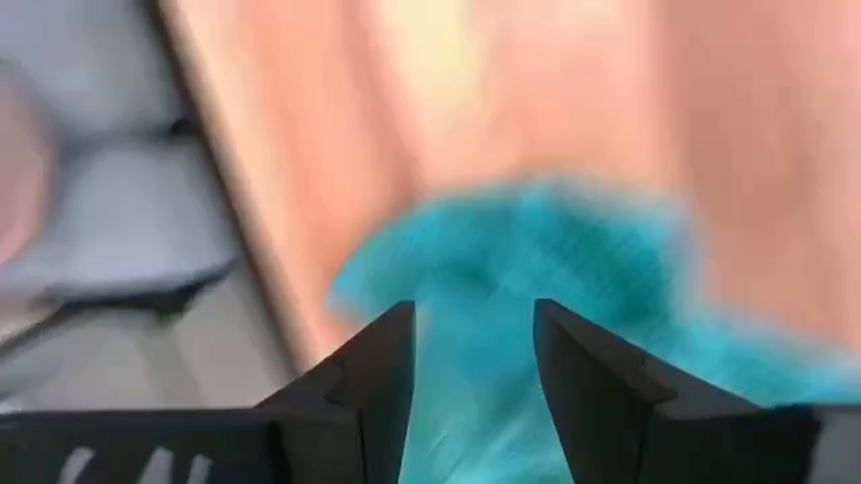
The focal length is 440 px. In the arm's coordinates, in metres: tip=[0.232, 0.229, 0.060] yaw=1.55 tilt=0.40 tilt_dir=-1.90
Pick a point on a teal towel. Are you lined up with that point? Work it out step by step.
Teal towel: pixel (538, 270)
Going straight down, the gripper lands at: (529, 254)
Offset right in the image ≈ 0.004 m
Offset up in the image ≈ -0.006 m
Image right, in the arm's axes = (cos(yaw), sin(yaw)) = (cos(1.55), sin(1.55)) = (0.021, 1.000)
Image up, in the arm's axes = (-sin(yaw), cos(yaw)) = (-1.000, 0.021)
Move = offset right * image right + offset up * image up = 0.004 * (0.021, 1.000) + (-0.006) * (-1.000, 0.021) = (0.006, 0.004) m
Goal = tip + move = (0.232, 0.229) + (0.006, 0.004) = (0.238, 0.233) m
Length of the move = sqrt(0.006^2 + 0.004^2) = 0.007 m
Lined up (within 0.02 m)? 0.007 < 0.02, so yes
